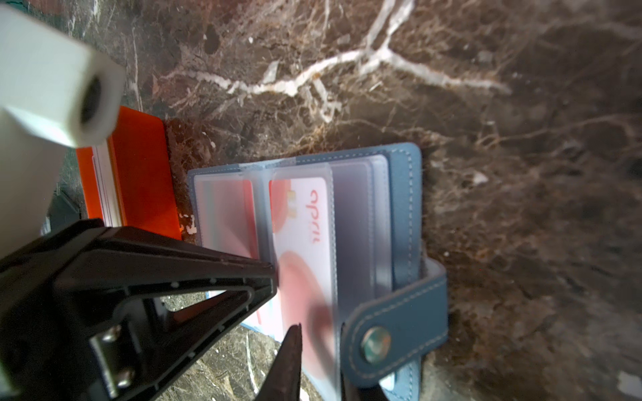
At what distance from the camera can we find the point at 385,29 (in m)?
0.09

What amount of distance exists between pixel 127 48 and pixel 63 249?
21.5cm

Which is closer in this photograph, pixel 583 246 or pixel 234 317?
pixel 583 246

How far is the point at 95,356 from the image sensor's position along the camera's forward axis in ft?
0.26

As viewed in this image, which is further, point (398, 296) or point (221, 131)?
point (221, 131)

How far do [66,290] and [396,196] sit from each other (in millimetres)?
115

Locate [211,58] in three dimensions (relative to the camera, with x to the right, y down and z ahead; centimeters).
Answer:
(-7.1, -9.3, 14.9)

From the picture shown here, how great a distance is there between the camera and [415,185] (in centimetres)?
8.4

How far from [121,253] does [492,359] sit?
0.15 metres

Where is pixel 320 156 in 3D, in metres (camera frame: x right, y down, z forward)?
(0.001, -0.022, 0.106)

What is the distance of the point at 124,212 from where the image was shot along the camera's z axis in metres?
0.16

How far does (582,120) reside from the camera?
6.3 centimetres

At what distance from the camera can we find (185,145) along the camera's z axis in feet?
0.58

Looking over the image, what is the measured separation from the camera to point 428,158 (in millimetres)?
86

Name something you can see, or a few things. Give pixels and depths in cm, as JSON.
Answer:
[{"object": "small orange tray", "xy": [139, 174], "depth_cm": 17.1}, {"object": "white credit card", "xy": [305, 223], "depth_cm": 9.6}]

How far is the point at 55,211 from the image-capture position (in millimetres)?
377

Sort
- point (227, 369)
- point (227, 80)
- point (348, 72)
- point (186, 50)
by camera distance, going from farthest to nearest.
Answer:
point (227, 369) → point (186, 50) → point (227, 80) → point (348, 72)

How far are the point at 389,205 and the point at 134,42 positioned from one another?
0.27 metres
